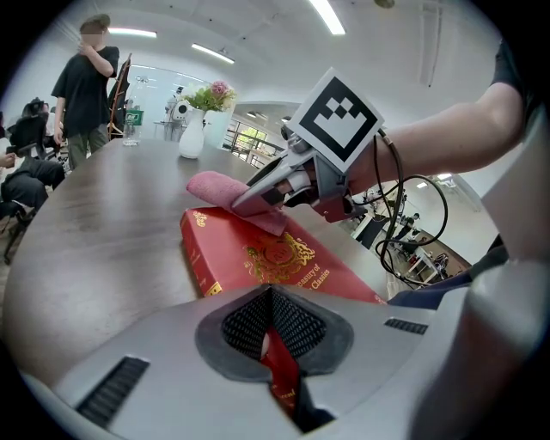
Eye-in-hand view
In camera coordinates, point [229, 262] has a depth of 0.12 metres.
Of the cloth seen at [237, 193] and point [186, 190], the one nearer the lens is the cloth seen at [237, 193].
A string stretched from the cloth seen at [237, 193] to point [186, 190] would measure 0.19 metres.
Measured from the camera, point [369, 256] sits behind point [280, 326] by 0.29 metres.
